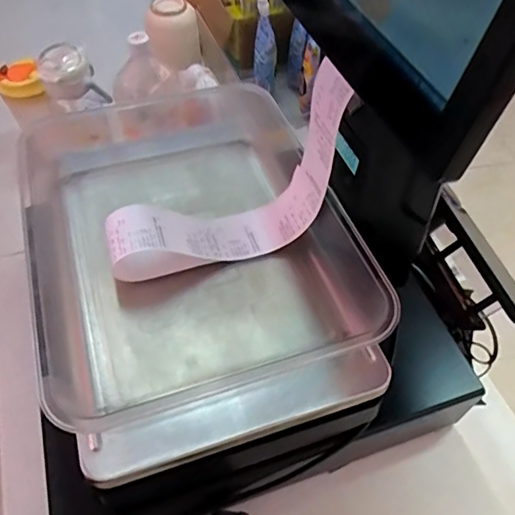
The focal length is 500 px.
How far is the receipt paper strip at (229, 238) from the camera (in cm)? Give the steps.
Endpoints: (112, 269), (353, 94)
Real span ≈ 26.2 cm
Span in the image = √((353 − 112)² + (269 − 94)²) = 298 px
Distance = focal length × real span ÷ span in the image = 500 × 26.2 ÷ 298 = 44.0 cm
